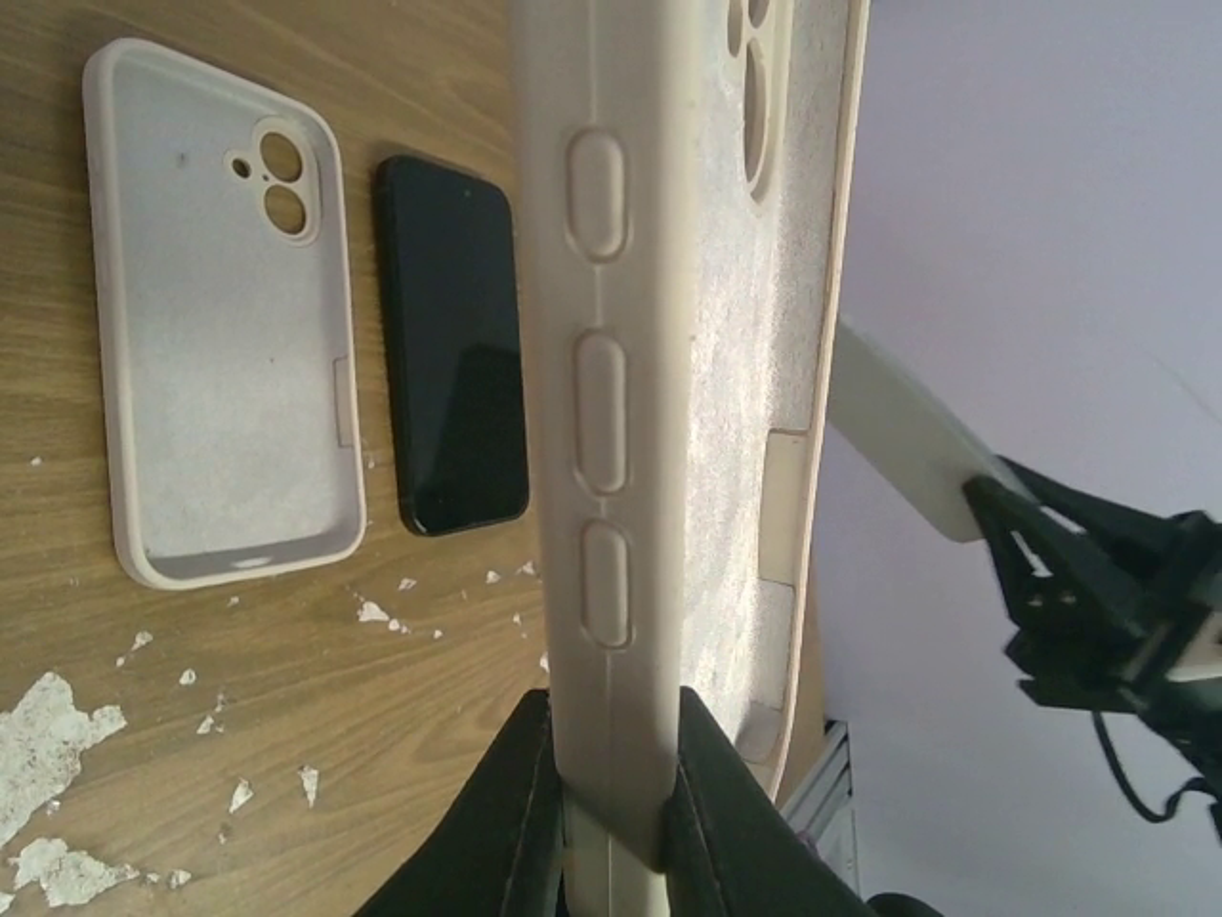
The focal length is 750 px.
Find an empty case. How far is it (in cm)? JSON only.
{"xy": [231, 325], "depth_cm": 22.6}
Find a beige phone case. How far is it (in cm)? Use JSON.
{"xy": [669, 383], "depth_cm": 5.8}
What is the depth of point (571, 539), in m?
0.07
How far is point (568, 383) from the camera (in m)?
0.06
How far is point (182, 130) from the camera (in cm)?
21.6
